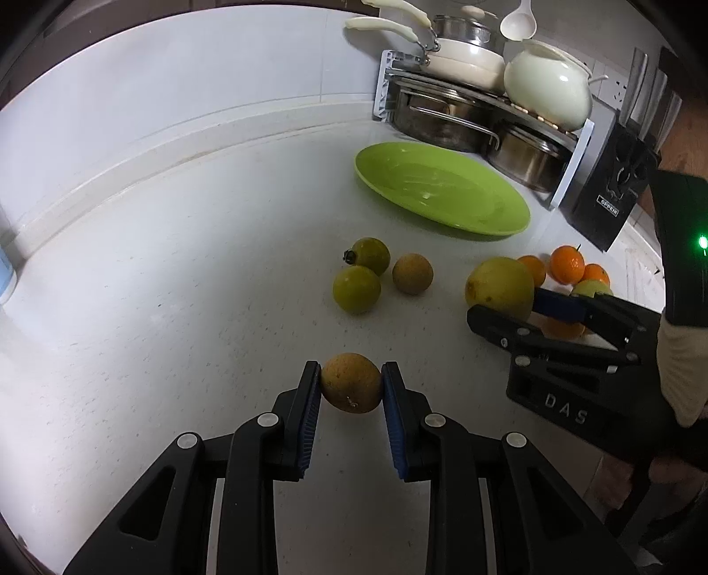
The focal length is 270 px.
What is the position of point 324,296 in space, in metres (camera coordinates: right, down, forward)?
(-0.018, -0.003, 0.184)

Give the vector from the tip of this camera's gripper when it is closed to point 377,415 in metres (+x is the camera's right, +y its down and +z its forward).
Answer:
(0.015, 0.027, 0.006)

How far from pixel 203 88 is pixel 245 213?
0.249 m

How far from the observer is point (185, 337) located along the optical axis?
15.1 cm

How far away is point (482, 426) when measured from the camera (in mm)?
134

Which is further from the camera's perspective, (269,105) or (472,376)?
(269,105)

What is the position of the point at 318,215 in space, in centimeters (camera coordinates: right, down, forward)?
(-3.0, -7.9, 24.3)

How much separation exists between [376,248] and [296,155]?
0.240m

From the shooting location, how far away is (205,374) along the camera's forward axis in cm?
13.9

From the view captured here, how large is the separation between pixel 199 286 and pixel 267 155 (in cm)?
24.5

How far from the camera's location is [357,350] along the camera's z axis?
160mm

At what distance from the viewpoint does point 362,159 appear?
11.42 inches

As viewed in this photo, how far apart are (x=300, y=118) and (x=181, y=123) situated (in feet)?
0.680

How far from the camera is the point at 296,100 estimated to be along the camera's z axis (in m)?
0.375

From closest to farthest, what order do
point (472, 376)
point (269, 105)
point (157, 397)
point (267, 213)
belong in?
point (157, 397)
point (472, 376)
point (267, 213)
point (269, 105)

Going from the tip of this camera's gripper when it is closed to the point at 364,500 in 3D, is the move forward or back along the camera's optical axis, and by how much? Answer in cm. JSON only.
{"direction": "back", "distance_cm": 2.4}

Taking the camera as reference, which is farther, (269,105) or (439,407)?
(269,105)

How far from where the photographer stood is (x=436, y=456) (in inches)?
2.58

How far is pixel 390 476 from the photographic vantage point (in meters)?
0.115

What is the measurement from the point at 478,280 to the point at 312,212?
16.1cm

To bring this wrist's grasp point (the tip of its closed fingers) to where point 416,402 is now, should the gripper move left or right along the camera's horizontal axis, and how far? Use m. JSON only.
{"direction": "right", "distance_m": 0.023}

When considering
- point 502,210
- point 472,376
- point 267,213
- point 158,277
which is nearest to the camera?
point 472,376

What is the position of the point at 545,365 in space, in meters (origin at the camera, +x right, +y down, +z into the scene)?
(0.084, 0.028, 0.093)

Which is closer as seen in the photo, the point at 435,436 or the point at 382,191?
the point at 435,436

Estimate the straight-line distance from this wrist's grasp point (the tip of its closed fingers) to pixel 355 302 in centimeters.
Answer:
4.8

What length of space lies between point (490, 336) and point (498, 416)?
5.1 cm

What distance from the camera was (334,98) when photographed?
417 millimetres
